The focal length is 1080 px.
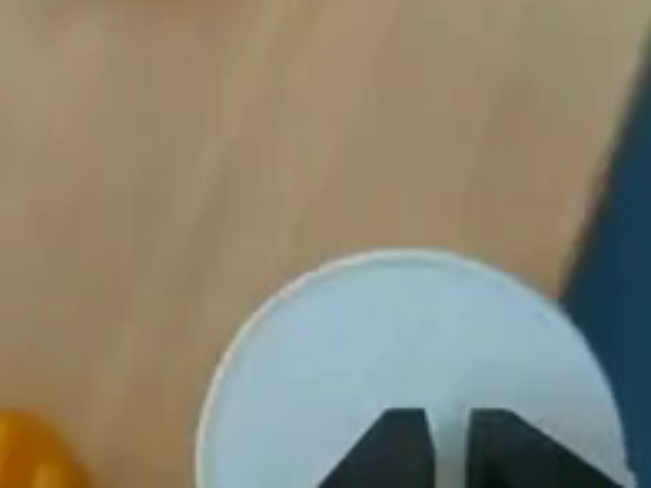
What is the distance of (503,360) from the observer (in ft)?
0.36

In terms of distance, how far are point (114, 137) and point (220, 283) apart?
3.2 cm

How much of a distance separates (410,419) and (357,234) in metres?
0.09

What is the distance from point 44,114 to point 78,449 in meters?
0.06

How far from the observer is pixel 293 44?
18.8cm

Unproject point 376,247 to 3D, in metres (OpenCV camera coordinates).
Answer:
(0.009, 0.001, 0.185)

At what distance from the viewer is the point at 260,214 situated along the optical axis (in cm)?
18.9

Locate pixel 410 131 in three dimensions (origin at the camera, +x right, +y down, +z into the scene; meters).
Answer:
(0.015, -0.019, 0.185)

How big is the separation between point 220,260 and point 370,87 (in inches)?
1.57

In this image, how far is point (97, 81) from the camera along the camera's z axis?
0.19 metres

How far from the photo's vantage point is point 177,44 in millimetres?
191

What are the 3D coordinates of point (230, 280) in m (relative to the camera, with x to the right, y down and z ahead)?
(-0.017, 0.007, 0.190)

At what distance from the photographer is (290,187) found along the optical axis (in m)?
0.19

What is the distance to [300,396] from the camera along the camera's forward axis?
11.1cm

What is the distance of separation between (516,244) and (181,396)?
0.07 meters

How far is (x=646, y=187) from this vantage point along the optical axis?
24.8cm

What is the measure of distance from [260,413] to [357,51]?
0.09 m

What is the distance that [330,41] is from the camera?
187mm
